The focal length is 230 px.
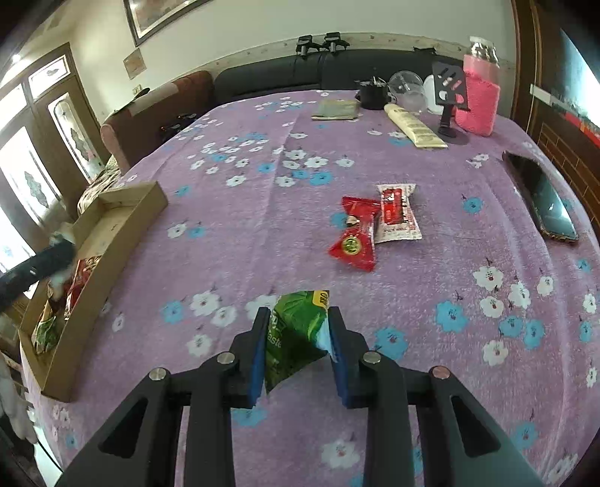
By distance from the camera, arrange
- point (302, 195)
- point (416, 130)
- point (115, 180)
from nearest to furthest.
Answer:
1. point (302, 195)
2. point (416, 130)
3. point (115, 180)

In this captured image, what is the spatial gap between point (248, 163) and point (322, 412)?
0.956 feet

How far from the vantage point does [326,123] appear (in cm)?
34.4

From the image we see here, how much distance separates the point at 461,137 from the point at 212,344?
1.432 feet

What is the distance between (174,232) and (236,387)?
0.215 meters

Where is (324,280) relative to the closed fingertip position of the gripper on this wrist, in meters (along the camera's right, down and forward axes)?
(0.017, -0.018, 0.035)

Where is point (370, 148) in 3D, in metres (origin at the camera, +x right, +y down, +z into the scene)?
(0.092, -0.137, 0.268)

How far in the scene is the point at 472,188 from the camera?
0.194m

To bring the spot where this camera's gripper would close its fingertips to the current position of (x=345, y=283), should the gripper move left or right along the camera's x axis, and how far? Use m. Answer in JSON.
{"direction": "right", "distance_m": 0.032}

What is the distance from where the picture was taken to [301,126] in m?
0.349

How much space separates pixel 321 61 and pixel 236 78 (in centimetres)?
59.9

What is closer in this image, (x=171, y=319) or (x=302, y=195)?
(x=171, y=319)

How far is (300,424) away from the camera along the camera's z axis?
105 mm

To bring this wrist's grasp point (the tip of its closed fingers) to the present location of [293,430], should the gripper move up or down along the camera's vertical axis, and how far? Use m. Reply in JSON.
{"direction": "down", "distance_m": 0.064}

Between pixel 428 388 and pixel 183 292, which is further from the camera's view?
pixel 183 292

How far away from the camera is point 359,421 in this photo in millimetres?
101

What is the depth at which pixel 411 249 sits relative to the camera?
0.166 metres

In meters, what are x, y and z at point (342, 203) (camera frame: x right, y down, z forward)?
(0.038, -0.044, 0.194)

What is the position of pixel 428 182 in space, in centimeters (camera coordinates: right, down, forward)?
(13.8, -7.6, 21.1)

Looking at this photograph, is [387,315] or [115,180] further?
[115,180]

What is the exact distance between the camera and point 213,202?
25.1cm

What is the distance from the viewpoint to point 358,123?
1.082 feet

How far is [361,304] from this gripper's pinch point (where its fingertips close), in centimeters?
4.4

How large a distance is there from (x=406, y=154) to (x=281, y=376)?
0.916 feet

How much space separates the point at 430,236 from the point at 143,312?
0.260 m

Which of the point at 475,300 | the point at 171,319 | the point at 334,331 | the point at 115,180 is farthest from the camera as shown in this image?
the point at 115,180

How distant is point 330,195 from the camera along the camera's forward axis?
0.723ft
